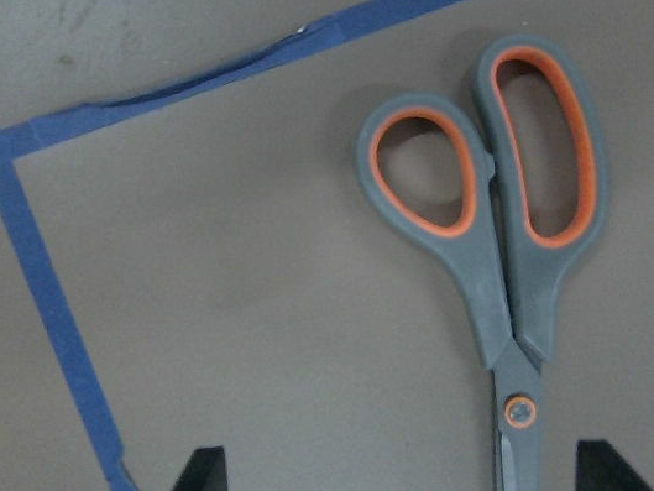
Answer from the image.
(1) Could you tell me how far apart pixel 195,346 and the scissors near 501,285 really are? Tell me briefly.
Solution: Just about 0.103 metres.
(2) Say whether the scissors near 501,285 is located less than 0.34 metres from the camera that shot this.
Solution: Yes.
(3) Determine whether pixel 160,168 is located at a distance greater than 0.1 metres from the camera.
Solution: Yes.
(4) Say the depth of pixel 263,444. Tell me briefly.
Solution: Pixel 263,444 sits about 0.198 metres away.
